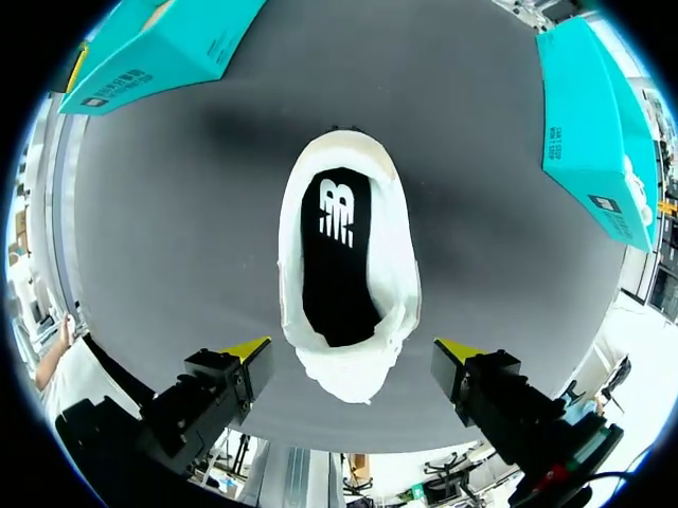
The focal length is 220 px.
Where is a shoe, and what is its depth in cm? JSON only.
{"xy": [346, 264], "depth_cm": 19.8}
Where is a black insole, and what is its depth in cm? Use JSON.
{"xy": [340, 309], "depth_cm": 21.2}
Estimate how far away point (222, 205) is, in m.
0.21
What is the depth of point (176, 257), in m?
0.23
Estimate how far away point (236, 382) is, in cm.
6.6
